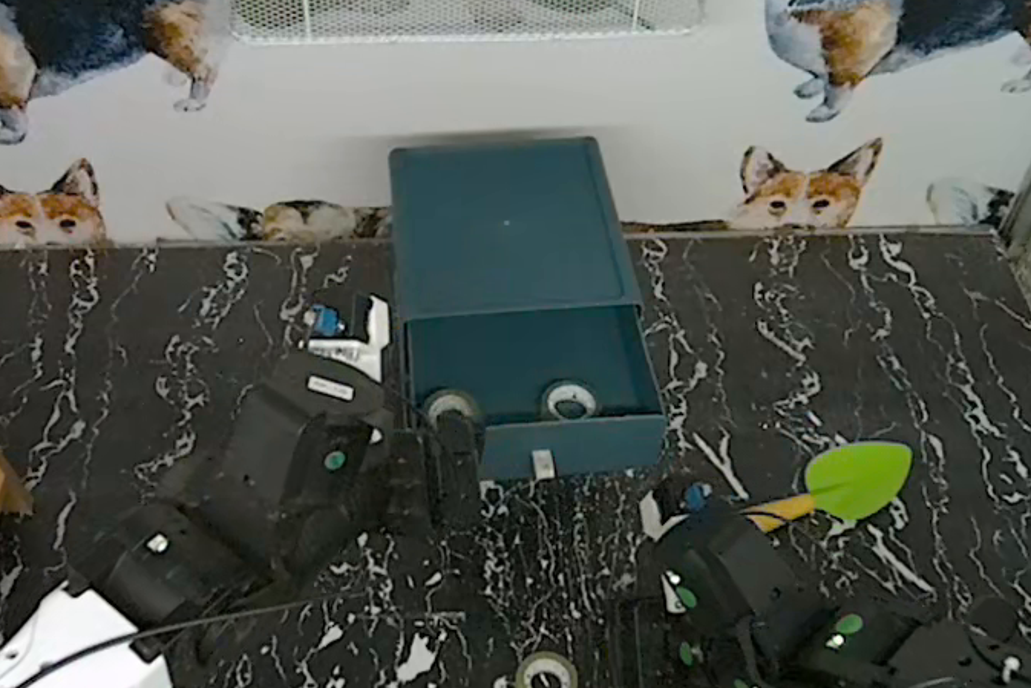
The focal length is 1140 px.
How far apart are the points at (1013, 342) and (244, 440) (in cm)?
90.9
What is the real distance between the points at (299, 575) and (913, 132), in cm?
88.7
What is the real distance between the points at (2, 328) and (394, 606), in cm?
51.9
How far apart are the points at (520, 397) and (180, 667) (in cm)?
44.0
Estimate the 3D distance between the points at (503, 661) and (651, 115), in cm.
56.7
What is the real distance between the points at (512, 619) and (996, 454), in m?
0.488
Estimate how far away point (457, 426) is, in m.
0.675
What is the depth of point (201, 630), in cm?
51.2
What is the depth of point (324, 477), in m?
0.560
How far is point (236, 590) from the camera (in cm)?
52.3
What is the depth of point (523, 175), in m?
0.988
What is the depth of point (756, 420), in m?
1.091
